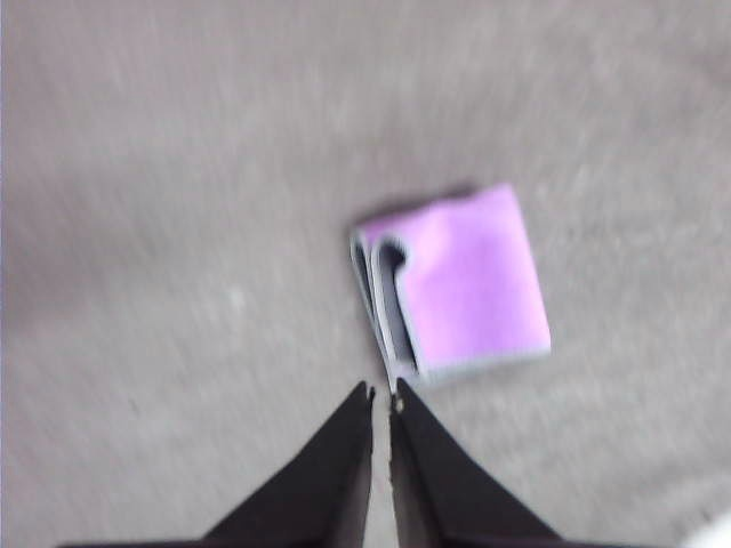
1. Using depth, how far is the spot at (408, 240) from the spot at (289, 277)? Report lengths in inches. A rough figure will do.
3 inches
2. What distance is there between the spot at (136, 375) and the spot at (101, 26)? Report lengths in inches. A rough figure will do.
9 inches
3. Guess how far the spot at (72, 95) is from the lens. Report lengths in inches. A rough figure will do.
13 inches
